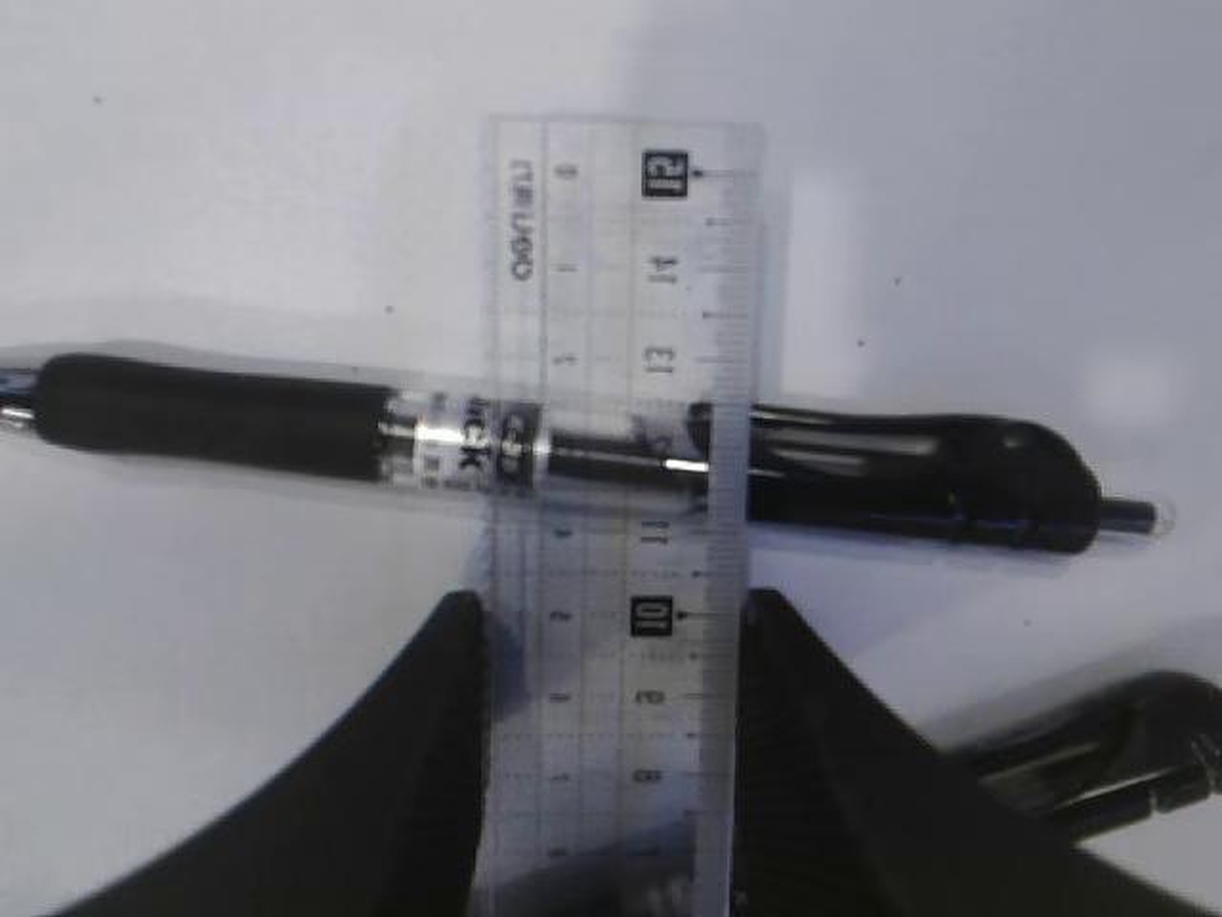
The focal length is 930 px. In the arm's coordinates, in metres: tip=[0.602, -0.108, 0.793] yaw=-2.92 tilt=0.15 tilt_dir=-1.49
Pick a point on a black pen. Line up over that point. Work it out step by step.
Black pen: pixel (999, 482)
Where the gripper would land: (605, 619)
Error right in the picture ~ 0.047 m
Error up in the picture ~ 0.021 m
Picture right, in the arm's axes = (cos(yaw), sin(yaw)) = (cos(-2.92), sin(-2.92)) = (-0.976, -0.220)
Picture up, in the arm's axes = (-sin(yaw), cos(yaw)) = (0.220, -0.976)
Move = error right * picture right + error up * picture up = 0.047 * (-0.976, -0.220) + 0.021 * (0.220, -0.976) = (-0.041, -0.031) m
New position = tip + move = (0.602, -0.108) + (-0.041, -0.031) = (0.561, -0.139) m
Length of the move = sqrt((-0.041)**2 + (-0.031)**2) = 0.051 m
Lined up already (within 0.02 m)? 0.051 >= 0.02, so no
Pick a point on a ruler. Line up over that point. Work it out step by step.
Ruler: pixel (621, 220)
Where the gripper would land: (605, 619)
Error right in the picture ~ 0.002 m
Error up in the picture ~ 0.051 m
Picture right, in the arm's axes = (cos(yaw), sin(yaw)) = (cos(-2.92), sin(-2.92)) = (-0.976, -0.220)
Picture up, in the arm's axes = (-sin(yaw), cos(yaw)) = (0.220, -0.976)
Move = error right * picture right + error up * picture up = 0.002 * (-0.976, -0.220) + 0.051 * (0.220, -0.976) = (0.009, -0.050) m
New position = tip + move = (0.602, -0.108) + (0.009, -0.050) = (0.611, -0.158) m
Length of the move = sqrt(0.009**2 + (-0.050)**2) = 0.051 m
Lined up already (within 0.02 m)? 0.051 >= 0.02, so no
